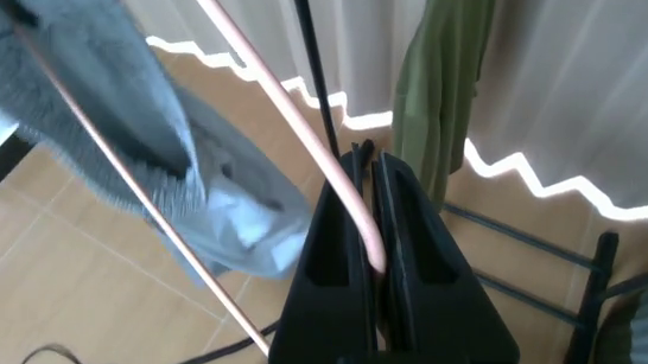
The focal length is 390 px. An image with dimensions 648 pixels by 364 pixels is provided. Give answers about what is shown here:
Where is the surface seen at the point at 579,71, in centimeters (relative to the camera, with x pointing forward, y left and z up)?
(75.4, -52.2, 22.5)

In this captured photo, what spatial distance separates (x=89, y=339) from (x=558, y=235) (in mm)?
1391

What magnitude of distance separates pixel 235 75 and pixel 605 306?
1329mm

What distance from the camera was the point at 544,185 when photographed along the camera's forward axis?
1082mm

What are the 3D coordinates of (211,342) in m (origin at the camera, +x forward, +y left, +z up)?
(1.100, 0.318, -0.455)

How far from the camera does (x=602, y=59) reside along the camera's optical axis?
70.9 cm

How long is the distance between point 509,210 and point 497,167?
0.133m

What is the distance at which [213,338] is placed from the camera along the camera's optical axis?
1.102 m

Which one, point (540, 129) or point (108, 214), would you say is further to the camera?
point (108, 214)

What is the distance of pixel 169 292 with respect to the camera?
1.175 metres

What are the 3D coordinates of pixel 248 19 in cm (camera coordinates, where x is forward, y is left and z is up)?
(100.1, 19.5, 42.3)

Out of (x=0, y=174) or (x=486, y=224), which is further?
(x=0, y=174)

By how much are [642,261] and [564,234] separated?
19.7 centimetres

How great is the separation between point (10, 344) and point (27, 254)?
27.9 centimetres

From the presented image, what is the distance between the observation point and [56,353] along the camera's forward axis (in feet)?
3.808

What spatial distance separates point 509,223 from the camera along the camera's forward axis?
1.060 metres

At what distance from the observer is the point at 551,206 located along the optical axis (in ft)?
3.465

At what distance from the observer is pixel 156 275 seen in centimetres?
120.2

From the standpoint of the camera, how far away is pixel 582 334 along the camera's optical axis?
2.960 ft

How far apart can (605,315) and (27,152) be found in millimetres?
1953
